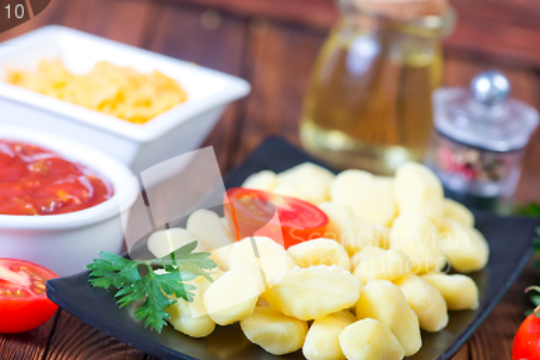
Compute the depth of the gnocchi pile at (339, 269) in camera coordinates. A rough figure will do. Maybe 0.50 m.
How far is the point at (221, 329) from where the picture was taken? A rough figure will do. Roughly 0.50 m from the viewpoint.
In the actual world, the pepper grinder at (480, 137) is how far from the point at (351, 345)? A rough figure will do. roughly 0.26 m
How far from the camera would you say the pepper grinder at (480, 137) is? A rough figure will do. 0.69 m or so.
Which is further off, the point at (196, 264) or the shredded cheese in dish at (105, 88)? The more distant is the shredded cheese in dish at (105, 88).
Depth to the point at (300, 220), please. A rough figure will do. Looks like 0.54 m.
what is distance of the point at (351, 345) to the camera
A rough figure will do. Depth: 0.47 m.
